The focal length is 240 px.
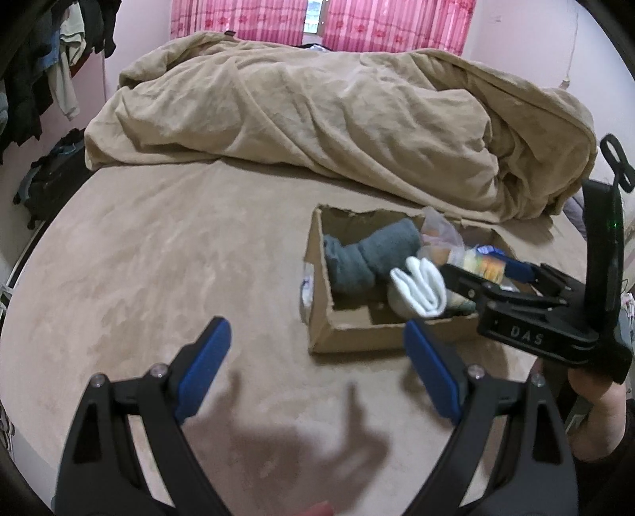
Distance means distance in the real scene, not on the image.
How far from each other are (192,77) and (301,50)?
32.0 cm

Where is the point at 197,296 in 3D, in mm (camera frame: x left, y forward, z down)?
(113, 213, 38)

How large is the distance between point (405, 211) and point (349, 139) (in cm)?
14.4

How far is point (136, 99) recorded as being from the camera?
29.5cm

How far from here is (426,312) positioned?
0.527 ft

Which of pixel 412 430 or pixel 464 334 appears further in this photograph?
pixel 464 334

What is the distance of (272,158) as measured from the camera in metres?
0.36

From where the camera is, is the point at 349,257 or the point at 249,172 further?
the point at 249,172

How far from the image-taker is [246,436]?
14.2cm

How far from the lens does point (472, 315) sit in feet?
0.53

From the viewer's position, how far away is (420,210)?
1.228 feet

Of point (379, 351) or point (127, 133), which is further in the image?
point (127, 133)

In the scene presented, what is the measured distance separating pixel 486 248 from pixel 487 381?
0.736 feet

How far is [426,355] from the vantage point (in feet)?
0.29

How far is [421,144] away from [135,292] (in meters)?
0.42

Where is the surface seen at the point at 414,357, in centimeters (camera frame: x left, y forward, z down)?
(-4.6, 9.9, 4.6)

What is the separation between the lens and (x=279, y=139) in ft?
1.08

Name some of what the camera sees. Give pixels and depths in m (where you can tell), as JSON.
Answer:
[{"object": "cartoon animal", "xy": [486, 268], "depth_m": 0.175}, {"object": "torn-topped cardboard box", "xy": [357, 337], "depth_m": 0.163}, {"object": "crumpled beige blanket", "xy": [317, 118], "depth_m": 0.321}, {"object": "grey sock", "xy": [357, 254], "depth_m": 0.196}, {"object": "white sock", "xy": [417, 289], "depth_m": 0.170}, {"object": "black bag", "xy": [52, 178]}]
